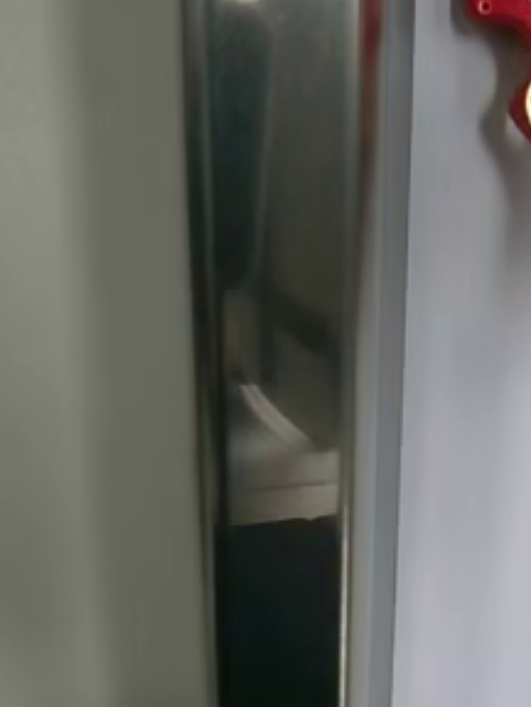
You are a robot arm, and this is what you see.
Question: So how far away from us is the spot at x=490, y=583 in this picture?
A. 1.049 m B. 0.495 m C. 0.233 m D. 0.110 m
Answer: D.

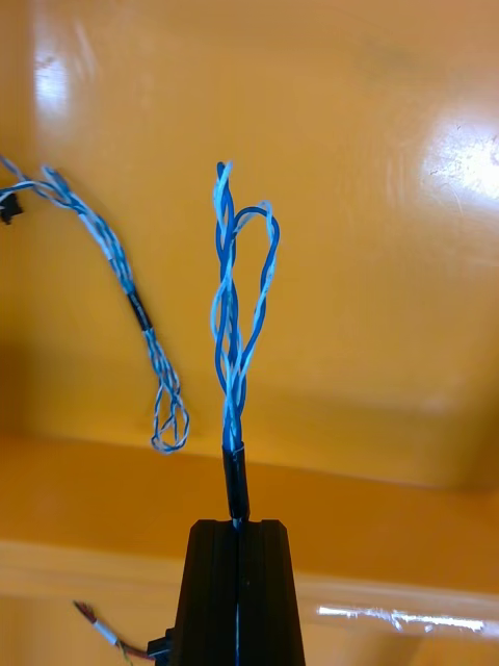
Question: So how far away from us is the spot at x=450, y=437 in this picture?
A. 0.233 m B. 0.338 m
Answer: A.

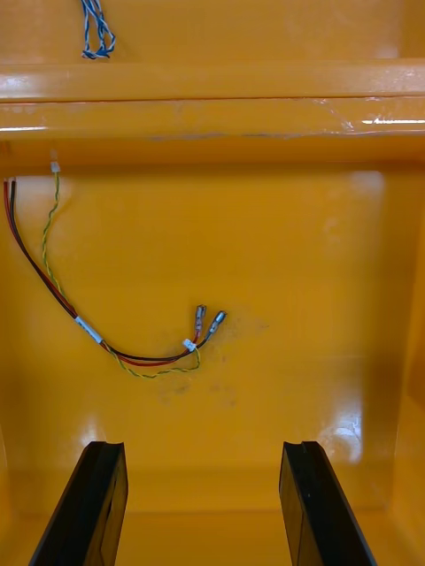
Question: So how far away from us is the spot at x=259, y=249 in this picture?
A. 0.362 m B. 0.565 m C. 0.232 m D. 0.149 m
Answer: C.

